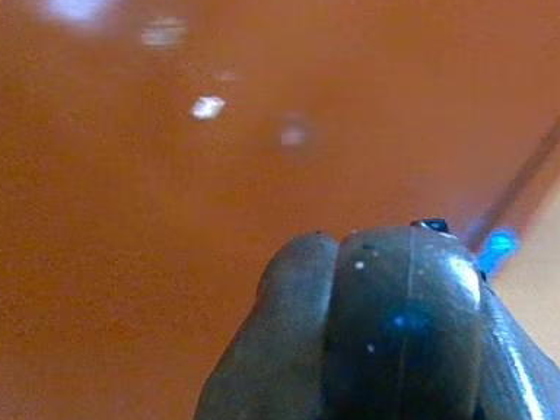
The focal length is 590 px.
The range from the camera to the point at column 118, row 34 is 85.1 centimeters.
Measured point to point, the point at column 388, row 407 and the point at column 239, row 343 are 2.2 centimeters apart.
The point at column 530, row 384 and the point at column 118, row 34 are 86.9 centimeters apart.
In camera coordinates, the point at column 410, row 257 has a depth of 6.3 centimeters.
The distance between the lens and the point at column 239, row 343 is 7.2 centimeters.
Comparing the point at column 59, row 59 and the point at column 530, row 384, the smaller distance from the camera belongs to the point at column 530, row 384.
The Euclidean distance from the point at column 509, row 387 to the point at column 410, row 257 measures 1.7 centimeters.
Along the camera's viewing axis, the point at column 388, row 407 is 5.7 centimeters out.
